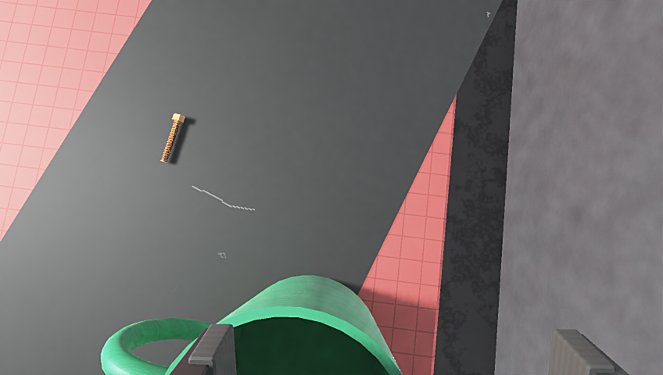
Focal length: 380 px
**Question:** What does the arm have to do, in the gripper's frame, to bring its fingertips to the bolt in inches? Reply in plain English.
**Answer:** 5 inches left, 2 inches up and 5 inches forward from the fingertips.

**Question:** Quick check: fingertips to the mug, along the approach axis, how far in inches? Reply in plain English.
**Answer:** Around 4 inches to go.

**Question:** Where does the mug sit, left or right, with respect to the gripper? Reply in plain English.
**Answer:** Going by the photo, left.

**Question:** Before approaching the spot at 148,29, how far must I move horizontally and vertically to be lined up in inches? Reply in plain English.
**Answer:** 5 inches left and 5 inches up.

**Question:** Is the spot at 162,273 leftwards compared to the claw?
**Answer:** Yes.

